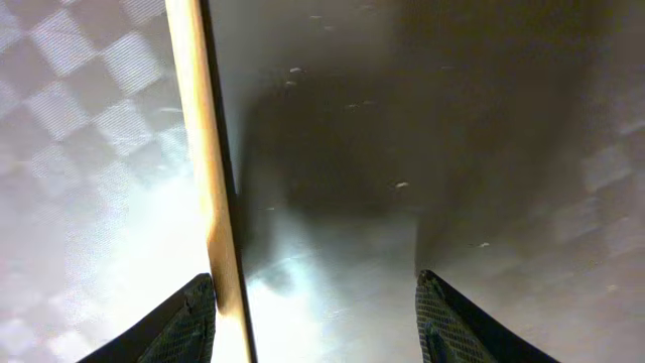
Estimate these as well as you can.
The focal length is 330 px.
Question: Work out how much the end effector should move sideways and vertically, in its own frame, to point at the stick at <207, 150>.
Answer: It's 30 millimetres left and 41 millimetres up.

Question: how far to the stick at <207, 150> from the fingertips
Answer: About 53 millimetres straight-line.

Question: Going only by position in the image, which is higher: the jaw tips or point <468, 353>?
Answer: In the image, the jaw tips appear higher than point <468, 353>.

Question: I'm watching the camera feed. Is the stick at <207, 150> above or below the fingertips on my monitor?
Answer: The stick at <207, 150> appears above the fingertips in the picture.

